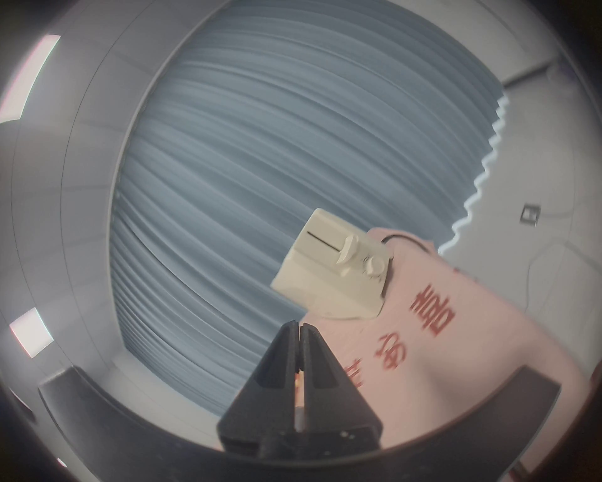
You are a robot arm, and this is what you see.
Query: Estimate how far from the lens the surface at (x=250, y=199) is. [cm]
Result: About 92.7 cm.
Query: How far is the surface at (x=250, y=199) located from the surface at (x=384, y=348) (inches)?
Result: About 37.1 in.
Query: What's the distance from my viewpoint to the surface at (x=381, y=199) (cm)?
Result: About 85.3 cm.
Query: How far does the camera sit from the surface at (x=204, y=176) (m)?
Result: About 0.925 m.
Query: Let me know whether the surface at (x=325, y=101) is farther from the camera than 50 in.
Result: No.
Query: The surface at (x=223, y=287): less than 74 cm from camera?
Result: No.
